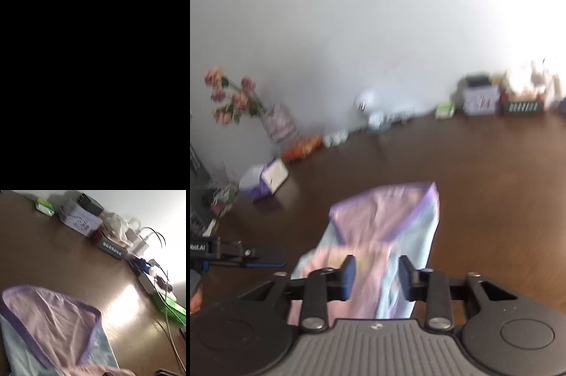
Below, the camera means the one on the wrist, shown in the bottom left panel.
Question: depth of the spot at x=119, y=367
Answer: 30.9 cm

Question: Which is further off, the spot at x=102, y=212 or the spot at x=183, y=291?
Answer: the spot at x=183, y=291

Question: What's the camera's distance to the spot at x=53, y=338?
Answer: 26.6 cm

